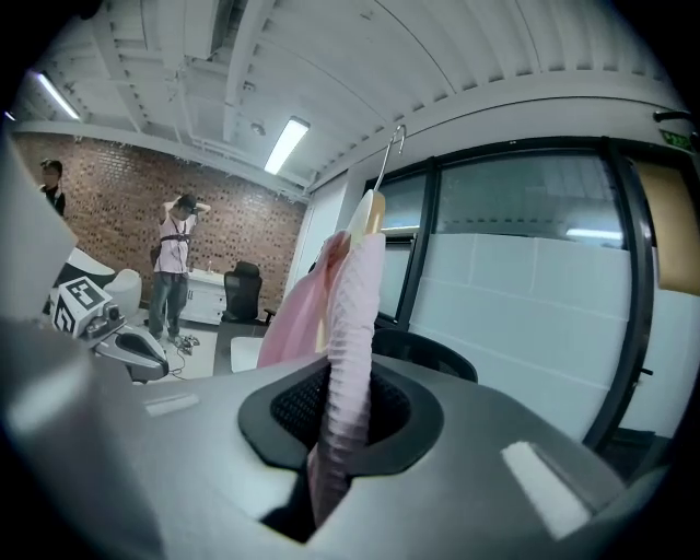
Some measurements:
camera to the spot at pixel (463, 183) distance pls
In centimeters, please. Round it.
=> Around 117 cm
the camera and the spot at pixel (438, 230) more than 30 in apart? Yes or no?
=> Yes
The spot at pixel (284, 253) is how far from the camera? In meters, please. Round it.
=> Around 2.85 m
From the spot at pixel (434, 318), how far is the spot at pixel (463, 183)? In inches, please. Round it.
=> Around 47 in
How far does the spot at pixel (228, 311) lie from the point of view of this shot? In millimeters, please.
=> Around 1589 mm
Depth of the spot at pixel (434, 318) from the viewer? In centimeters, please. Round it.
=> Around 117 cm
